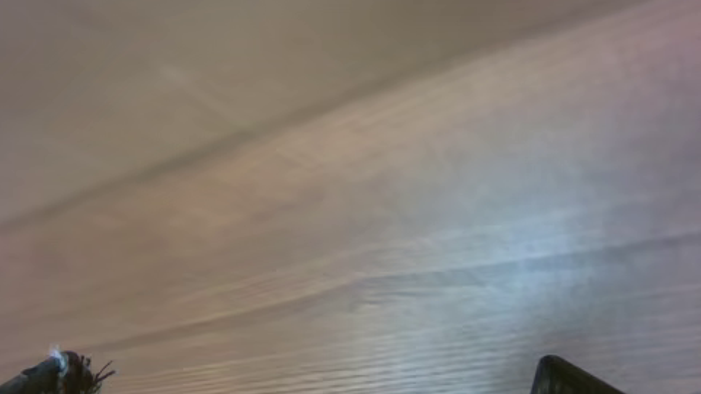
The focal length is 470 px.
depth of the spot at column 122, row 186	492mm
depth to the spot at column 252, row 319	401mm
depth at the spot at column 79, row 133	390mm
